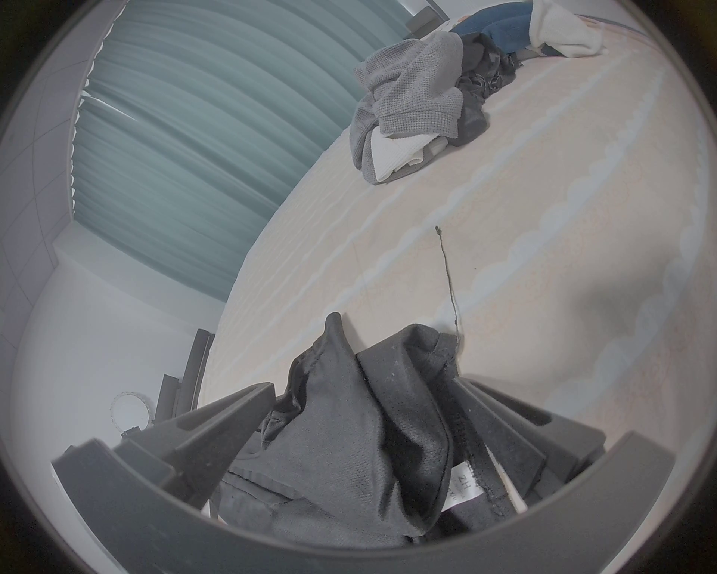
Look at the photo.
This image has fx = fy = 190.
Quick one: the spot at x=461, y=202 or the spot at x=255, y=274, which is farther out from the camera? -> That's the spot at x=255, y=274.
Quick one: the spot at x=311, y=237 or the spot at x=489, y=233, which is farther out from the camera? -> That's the spot at x=311, y=237.
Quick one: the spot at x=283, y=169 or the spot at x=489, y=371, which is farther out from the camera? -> That's the spot at x=283, y=169.
